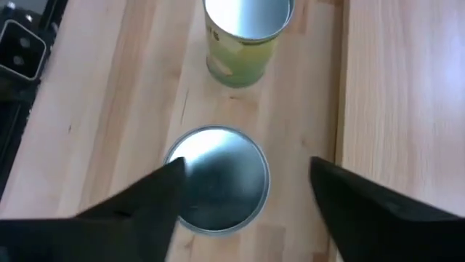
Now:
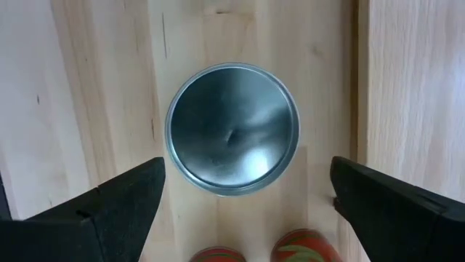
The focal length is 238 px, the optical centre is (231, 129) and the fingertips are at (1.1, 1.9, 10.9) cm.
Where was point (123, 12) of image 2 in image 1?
[161, 83]
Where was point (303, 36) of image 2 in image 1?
[295, 128]
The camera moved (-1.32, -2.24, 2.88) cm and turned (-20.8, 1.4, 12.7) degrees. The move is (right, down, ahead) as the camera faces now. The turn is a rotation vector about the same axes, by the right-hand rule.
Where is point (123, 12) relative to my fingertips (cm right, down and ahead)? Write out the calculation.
Match in image 1: (161, 83)
Lens distortion: small, but the parallax is too slight for a reliable depth
Estimated depth ≈ 19.3 cm
Right of the camera ≈ -8.8 cm
Down from the camera ≈ -9.7 cm
From the fingertips = (right, down, depth) − fingertips = (-8.8, -9.7, 19.3) − (1.1, 1.9, 10.9) = (-9.9, -11.6, 8.4) cm
Would the fingertips close on that exact spot? no
